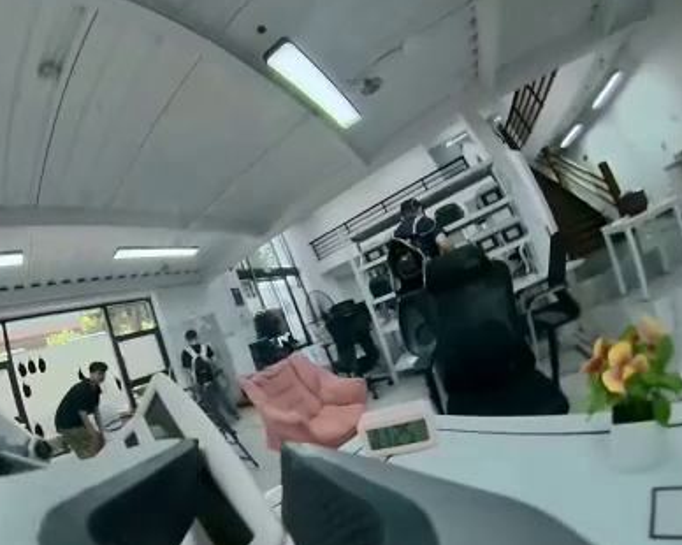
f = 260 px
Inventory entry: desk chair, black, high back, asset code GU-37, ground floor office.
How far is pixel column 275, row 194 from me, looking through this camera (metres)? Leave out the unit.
3.52

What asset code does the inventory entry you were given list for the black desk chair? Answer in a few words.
GU-37

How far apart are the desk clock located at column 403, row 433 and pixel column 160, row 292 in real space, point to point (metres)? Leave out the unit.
4.74

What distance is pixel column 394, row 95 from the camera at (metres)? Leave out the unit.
2.80

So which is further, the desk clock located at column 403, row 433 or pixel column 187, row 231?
pixel column 187, row 231

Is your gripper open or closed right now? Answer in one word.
Open

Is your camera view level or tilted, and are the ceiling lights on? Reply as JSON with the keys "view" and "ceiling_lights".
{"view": "tilted", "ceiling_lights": "on"}

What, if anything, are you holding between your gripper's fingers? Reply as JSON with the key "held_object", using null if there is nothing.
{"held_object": null}

